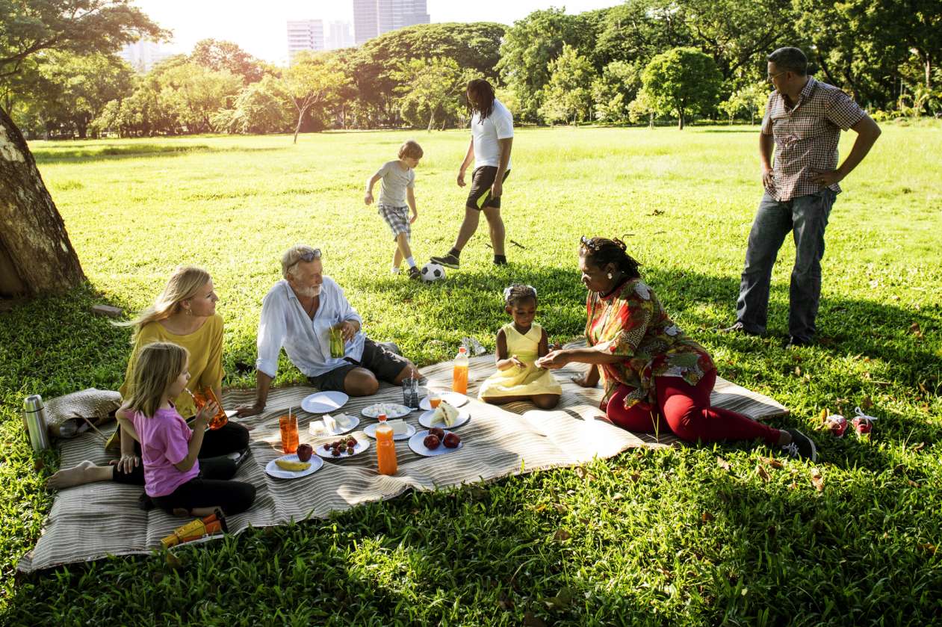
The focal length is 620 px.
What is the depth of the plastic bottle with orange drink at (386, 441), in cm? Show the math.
Opposite edges: (384, 414), (388, 475)
Physical size ≈ 36.6 cm
Size in pixels = √((388 − 384)² + (475 − 414)²) = 61 px
Depth = focal length × physical size ÷ size in pixels = 620 × 36.6 ÷ 61 = 372.0 cm
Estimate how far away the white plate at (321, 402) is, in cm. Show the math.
Opposite edges: (300, 404), (348, 400)
Physical size ≈ 36.4 cm
Size in pixels = √((348 − 300)² + (404 − 400)²) = 48 px
Depth = focal length × physical size ÷ size in pixels = 620 × 36.4 ÷ 48 = 470.2 cm
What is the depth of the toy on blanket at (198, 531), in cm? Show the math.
Opposite edges: (161, 540), (226, 522)
Physical size ≈ 34.9 cm
Size in pixels = √((226 − 161)² + (540 − 522)²) = 67 px
Depth = focal length × physical size ÷ size in pixels = 620 × 34.9 ÷ 67 = 323.0 cm
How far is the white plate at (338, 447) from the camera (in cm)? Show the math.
Opposite edges: (315, 454), (366, 438)
Physical size ≈ 34.4 cm
Size in pixels = √((366 − 315)² + (454 − 438)²) = 53 px
Depth = focal length × physical size ÷ size in pixels = 620 × 34.4 ÷ 53 = 402.4 cm
